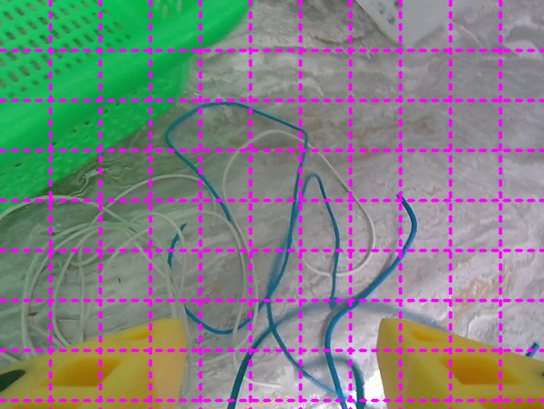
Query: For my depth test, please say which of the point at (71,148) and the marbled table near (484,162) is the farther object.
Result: marbled table near (484,162)
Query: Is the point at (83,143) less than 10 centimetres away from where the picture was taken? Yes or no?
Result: no
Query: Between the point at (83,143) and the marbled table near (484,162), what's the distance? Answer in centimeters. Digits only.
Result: 24.7
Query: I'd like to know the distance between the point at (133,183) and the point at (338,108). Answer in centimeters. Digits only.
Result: 13.7
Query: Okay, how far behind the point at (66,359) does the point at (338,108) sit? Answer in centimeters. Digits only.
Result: 16.2
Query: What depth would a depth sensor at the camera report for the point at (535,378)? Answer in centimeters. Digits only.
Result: 6.0
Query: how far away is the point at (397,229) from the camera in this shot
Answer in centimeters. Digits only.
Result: 21.2
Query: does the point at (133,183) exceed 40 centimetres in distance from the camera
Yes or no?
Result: no
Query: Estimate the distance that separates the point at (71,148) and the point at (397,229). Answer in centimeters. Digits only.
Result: 17.8
